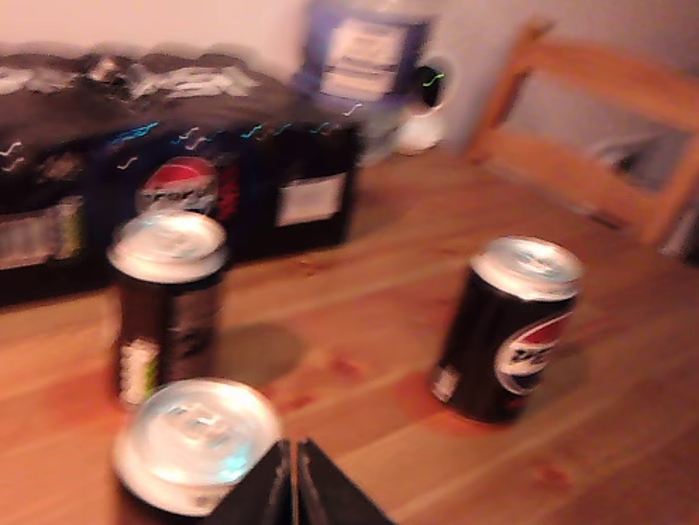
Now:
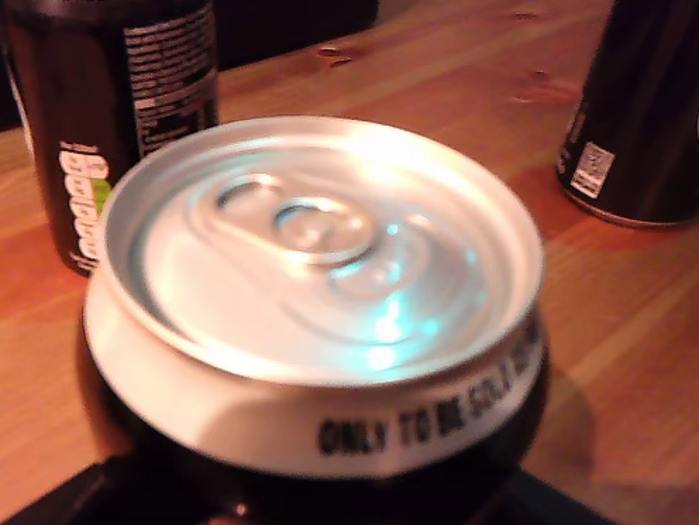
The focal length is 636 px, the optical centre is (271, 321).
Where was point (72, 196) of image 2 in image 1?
[123, 367]
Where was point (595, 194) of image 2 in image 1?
[446, 399]
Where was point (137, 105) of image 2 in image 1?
[171, 329]
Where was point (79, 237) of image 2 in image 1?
[121, 390]
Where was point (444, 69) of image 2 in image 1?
[381, 288]
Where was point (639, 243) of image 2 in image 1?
[470, 433]
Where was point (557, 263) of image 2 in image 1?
[413, 438]
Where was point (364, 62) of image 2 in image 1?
[327, 275]
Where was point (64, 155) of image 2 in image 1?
[124, 347]
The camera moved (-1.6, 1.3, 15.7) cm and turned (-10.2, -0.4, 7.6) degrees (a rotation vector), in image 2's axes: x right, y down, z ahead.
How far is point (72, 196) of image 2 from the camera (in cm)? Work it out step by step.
Match in image 1: (123, 367)
Lens distortion: small
Without the rotation = (123, 367) rotated by (10.2, 0.4, -7.6) degrees = (127, 273)
Shift in y = 273 - 196 = 77 px
Pixels from centre = 273 - 321 = -48 px
Depth = (focal length * move down - pixels from centre * move ahead) / shift = (636 * 1.3 - (-48) * 15.7) / 77 = (826.8 - (-753.6)) / 77 = 1580.4 / 77 = 20.5 cm
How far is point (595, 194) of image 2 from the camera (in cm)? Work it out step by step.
Match in image 1: (446, 399)
Lens distortion: small
Without the rotation = (446, 399) rotated by (10.2, 0.4, -7.6) degrees = (452, 262)
Shift in x = 452 - 595 = -143 px
Pixels from centre = 452 - 271 = 181 px
Depth = (focal length * move right - pixels from centre * move ahead) / shift = (636 * (-1.6) - 181 * 15.7) / (-143) = (-1017.6 - 2841.7) / (-143) = -3859.3 / (-143) = 27.0 cm
